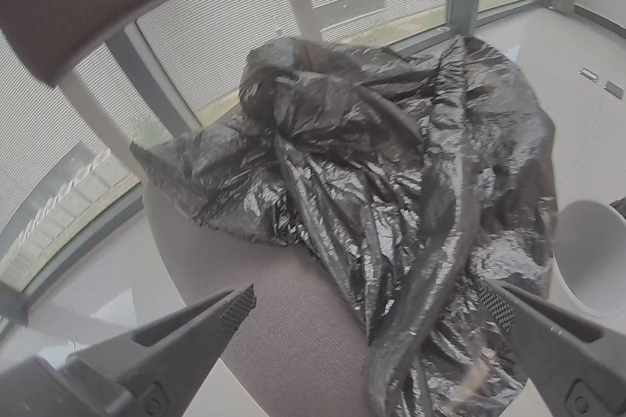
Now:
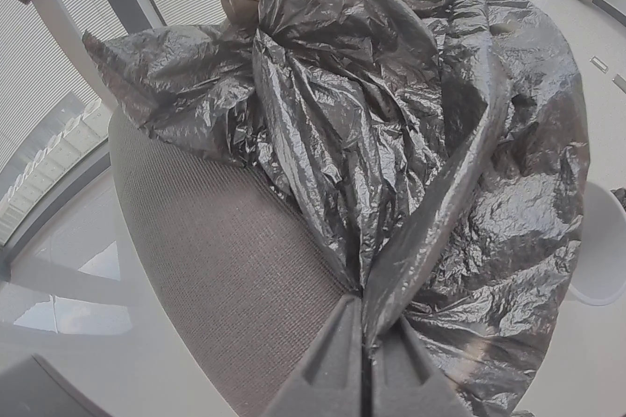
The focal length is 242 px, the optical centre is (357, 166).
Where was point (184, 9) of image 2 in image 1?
[197, 80]
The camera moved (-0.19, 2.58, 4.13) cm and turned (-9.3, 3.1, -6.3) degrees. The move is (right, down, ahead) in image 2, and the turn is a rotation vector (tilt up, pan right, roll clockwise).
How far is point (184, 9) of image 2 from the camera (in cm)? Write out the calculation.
In image 1: (197, 80)
Lens distortion: too large to triangulate
Estimated depth ≈ 56.7 cm
